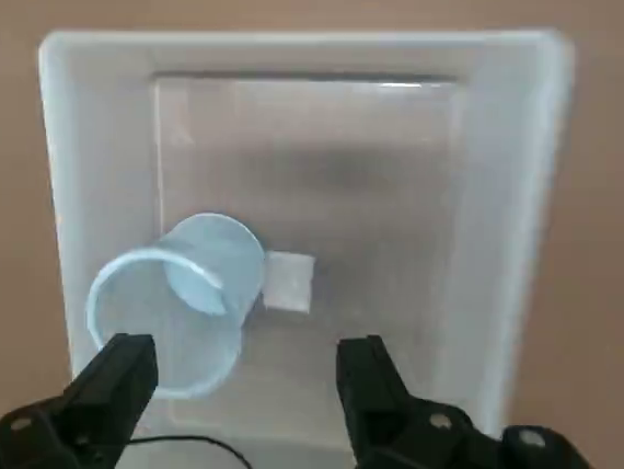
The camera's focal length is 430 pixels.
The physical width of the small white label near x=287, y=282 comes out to 3.5 centimetres.
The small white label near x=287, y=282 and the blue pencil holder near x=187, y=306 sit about 8.4 centimetres from each other.
